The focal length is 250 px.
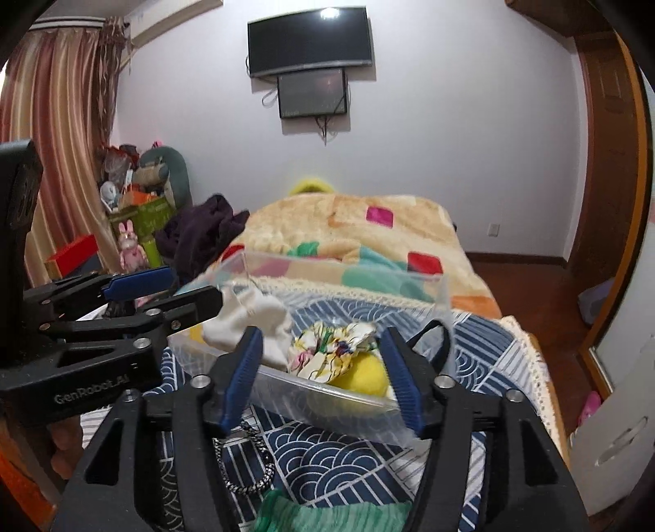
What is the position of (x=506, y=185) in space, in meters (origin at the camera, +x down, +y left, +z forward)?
(-0.578, -1.248, 1.280)

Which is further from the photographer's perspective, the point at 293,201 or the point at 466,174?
the point at 466,174

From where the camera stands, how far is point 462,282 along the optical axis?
47.9 cm

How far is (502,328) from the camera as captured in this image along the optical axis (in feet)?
0.832

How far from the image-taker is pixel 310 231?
0.708m

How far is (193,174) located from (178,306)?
5.967 feet

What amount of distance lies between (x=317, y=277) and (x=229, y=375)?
0.318 metres

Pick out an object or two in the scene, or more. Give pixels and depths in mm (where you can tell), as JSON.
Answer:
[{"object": "clear plastic bin", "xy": [352, 405]}, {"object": "floral cloth", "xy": [332, 348], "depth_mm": 175}, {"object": "black-and-white braided cord", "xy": [242, 467]}, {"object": "yellow ball", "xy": [364, 379], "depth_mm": 162}, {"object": "white sock", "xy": [248, 320]}, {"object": "black strap", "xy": [430, 336]}]

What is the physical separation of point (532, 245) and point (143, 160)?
9.997 ft

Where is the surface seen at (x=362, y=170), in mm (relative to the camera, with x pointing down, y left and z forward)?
(-610, -254, 1428)

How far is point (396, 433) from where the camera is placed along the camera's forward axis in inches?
5.74

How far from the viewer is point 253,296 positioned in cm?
20.5

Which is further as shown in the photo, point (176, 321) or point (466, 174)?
point (466, 174)

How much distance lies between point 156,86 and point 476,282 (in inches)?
88.34

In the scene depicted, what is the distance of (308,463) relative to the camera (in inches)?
6.04

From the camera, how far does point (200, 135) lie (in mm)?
1410

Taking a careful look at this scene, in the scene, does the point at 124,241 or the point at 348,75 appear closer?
the point at 124,241

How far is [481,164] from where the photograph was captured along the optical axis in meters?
1.256
